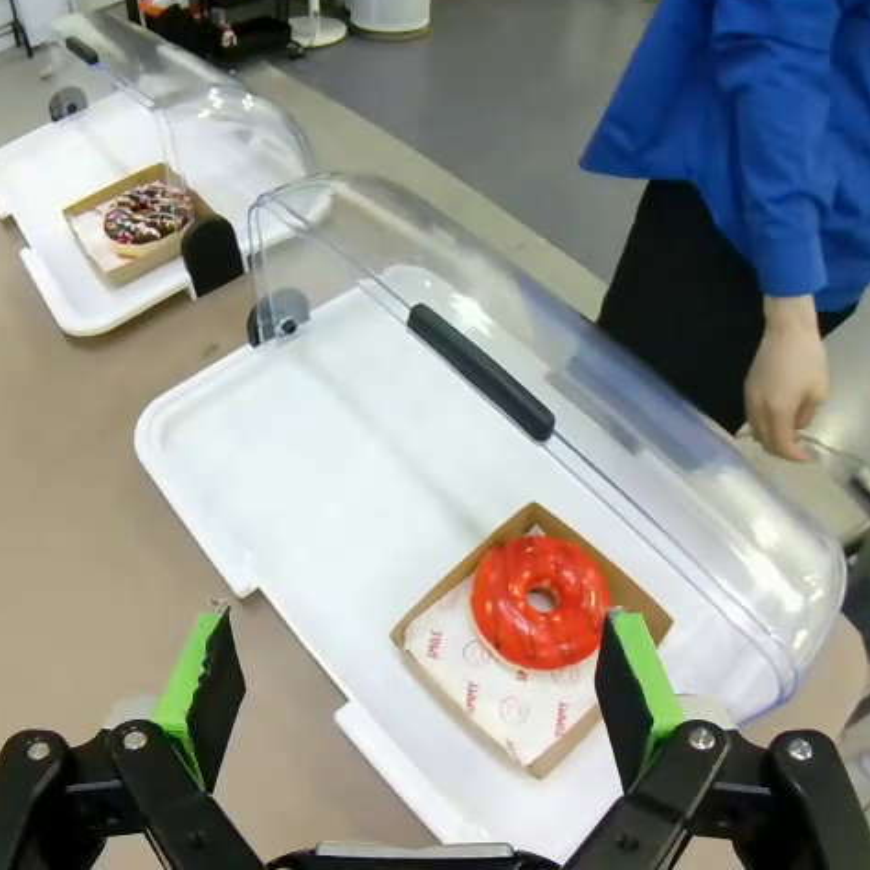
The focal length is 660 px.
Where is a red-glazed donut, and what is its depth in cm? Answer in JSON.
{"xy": [536, 639], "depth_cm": 39.7}
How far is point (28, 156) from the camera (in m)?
0.731
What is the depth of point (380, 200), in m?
0.414
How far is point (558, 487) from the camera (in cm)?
49.7
